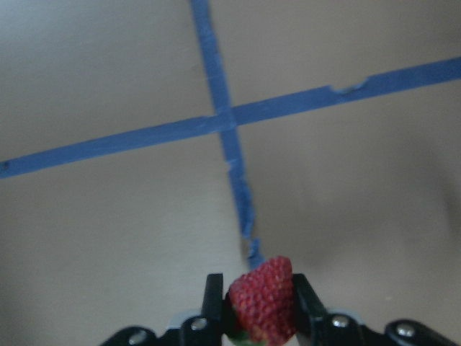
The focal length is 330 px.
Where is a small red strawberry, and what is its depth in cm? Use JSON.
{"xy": [261, 298], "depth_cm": 12.7}
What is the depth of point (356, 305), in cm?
17.1
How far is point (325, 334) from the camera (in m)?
0.11
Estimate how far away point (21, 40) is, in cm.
19.0
